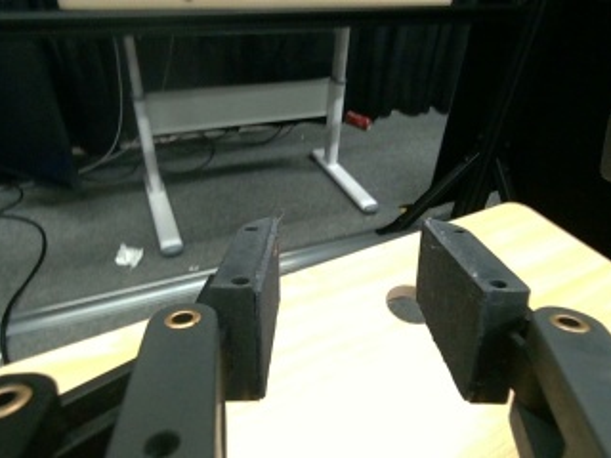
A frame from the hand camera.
**Find the distance between pixel (147, 273) and the camera.
(A) 1920 mm (B) 1257 mm**
(B)

**Between pixel (585, 281) and pixel (403, 420), which is at greater depth?
(A) pixel (403, 420) (B) pixel (585, 281)**
(B)

**Camera distance of pixel (201, 207)?
(A) 942 mm (B) 2551 mm (C) 4198 mm (D) 1550 mm**
(D)

**If you stretched a string from pixel (585, 281) straight to pixel (201, 207), how long would it be?
(A) 2776 mm (B) 294 mm (C) 1314 mm (D) 622 mm**
(C)

**Distance of pixel (443, 392) from the lens?
(A) 220 mm (B) 329 mm (C) 491 mm**
(B)

**Do you think pixel (222, 88) or pixel (501, 380) is closer to the camera?
(A) pixel (501, 380) (B) pixel (222, 88)**
(A)

**How far does pixel (222, 88) sit from pixel (443, 392)?
(A) 1405 mm (B) 780 mm (C) 433 mm**
(A)

